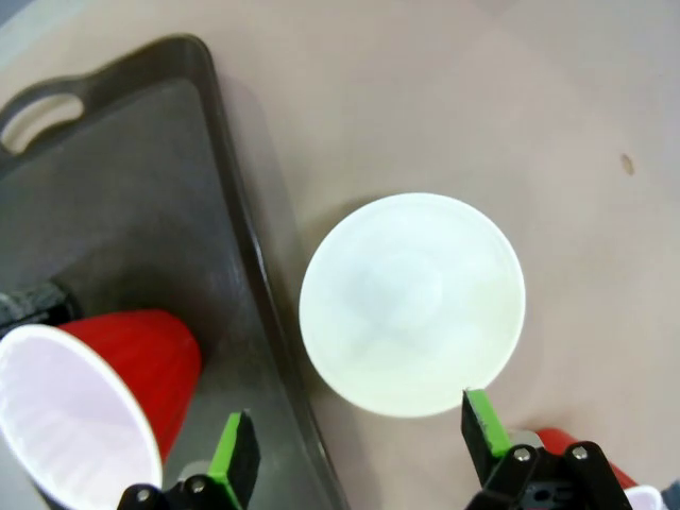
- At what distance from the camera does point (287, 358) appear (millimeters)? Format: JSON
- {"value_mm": 226}
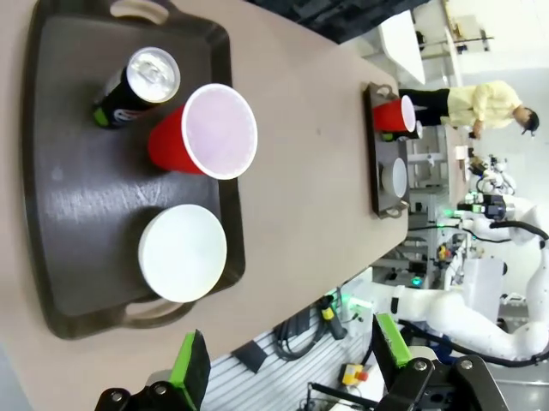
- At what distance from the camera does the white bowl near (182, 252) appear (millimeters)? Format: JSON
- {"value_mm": 372}
